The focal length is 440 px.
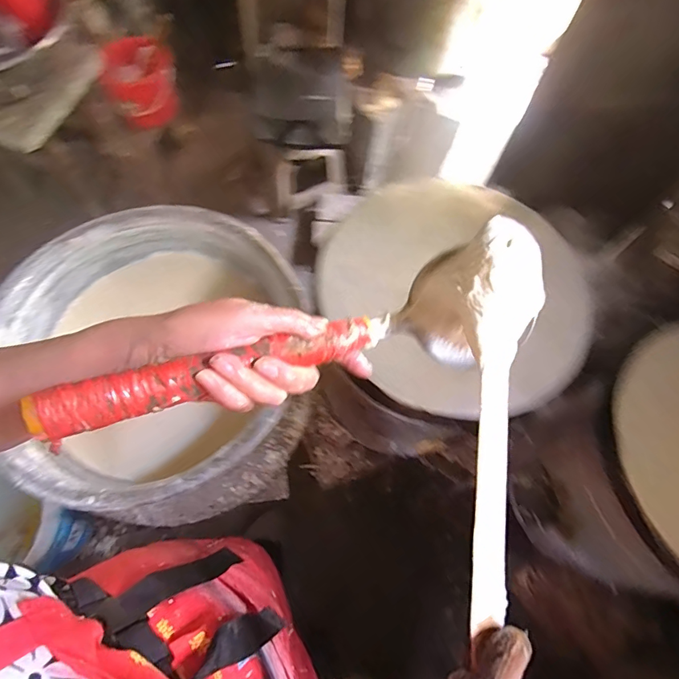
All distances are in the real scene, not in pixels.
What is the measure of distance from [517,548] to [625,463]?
370 mm

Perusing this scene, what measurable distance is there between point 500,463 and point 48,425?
0.938ft

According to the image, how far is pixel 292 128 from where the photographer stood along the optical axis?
132.4cm

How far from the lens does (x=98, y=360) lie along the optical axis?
29.1 centimetres

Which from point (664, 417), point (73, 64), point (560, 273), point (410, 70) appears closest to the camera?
point (560, 273)

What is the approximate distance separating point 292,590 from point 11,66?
1.539 meters

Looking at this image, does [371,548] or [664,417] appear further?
[371,548]

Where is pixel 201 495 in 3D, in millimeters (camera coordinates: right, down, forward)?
(-256, 287, 794)

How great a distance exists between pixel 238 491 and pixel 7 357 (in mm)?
597

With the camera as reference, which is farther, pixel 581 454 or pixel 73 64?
pixel 73 64

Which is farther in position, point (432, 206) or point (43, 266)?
point (43, 266)

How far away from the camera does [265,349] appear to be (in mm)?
297

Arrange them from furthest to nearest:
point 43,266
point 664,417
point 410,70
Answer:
point 410,70 > point 43,266 > point 664,417

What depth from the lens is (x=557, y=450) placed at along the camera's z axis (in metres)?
0.762

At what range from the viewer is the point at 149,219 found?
84.7 centimetres

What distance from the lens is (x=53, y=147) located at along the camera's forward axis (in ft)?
4.454

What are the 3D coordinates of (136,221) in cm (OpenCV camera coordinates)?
(-40.0, -23.1, 84.6)

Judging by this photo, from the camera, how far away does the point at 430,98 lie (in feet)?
5.093

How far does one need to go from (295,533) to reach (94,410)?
3.870 ft

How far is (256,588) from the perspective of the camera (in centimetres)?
60.2

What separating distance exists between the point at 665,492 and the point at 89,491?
85.0cm

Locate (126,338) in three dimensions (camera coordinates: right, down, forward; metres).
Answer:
(-0.146, -0.001, 0.294)

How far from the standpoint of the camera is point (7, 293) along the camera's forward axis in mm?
770
